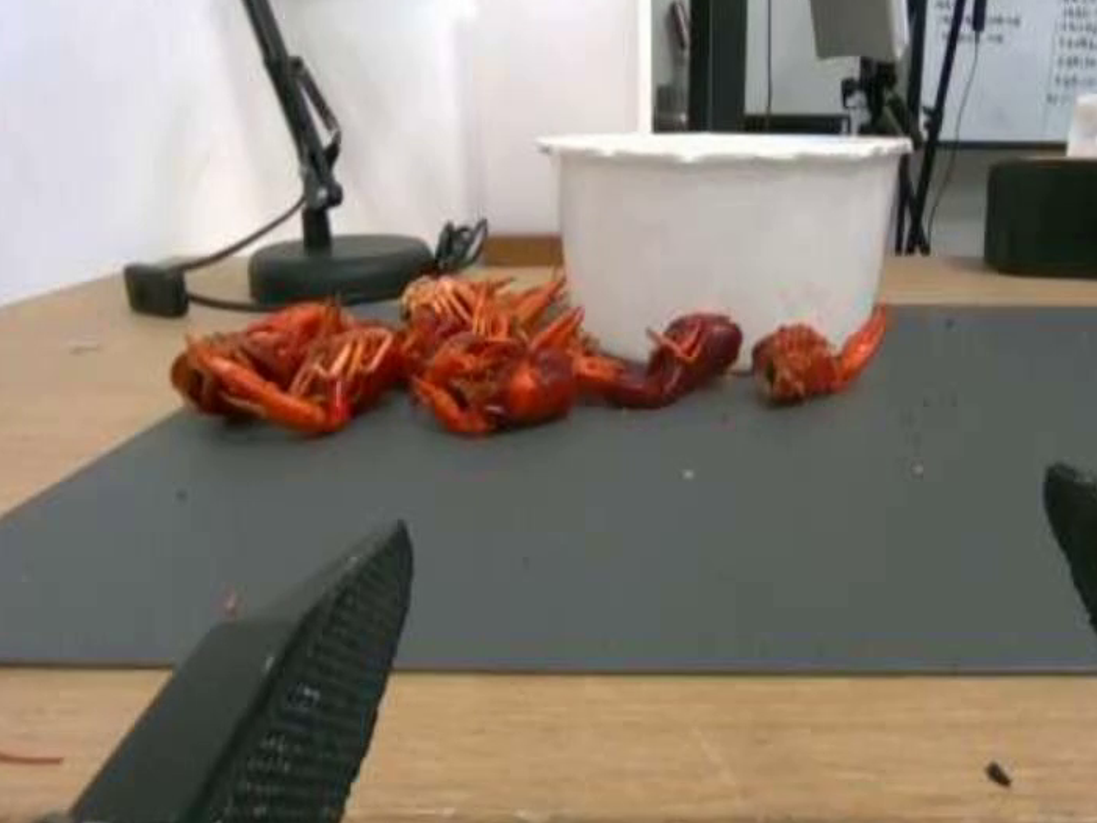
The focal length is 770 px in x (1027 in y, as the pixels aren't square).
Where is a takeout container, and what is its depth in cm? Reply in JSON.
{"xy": [762, 230], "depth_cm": 37.4}
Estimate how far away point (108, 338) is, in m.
0.500
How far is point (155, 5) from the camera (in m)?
0.713
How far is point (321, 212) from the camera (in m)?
0.613
